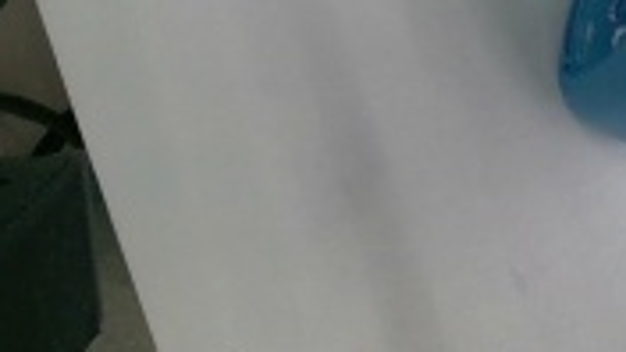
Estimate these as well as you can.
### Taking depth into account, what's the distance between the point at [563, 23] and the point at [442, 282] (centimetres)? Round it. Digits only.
9

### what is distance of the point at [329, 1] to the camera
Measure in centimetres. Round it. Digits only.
25

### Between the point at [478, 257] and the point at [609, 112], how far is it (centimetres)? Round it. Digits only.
6

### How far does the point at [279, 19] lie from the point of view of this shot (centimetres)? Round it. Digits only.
25

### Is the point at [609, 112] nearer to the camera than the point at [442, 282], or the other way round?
point at [609, 112]

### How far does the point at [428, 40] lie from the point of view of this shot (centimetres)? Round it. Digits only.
25

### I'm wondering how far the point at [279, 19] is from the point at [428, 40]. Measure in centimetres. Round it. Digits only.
5

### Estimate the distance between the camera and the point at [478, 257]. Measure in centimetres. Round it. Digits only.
24

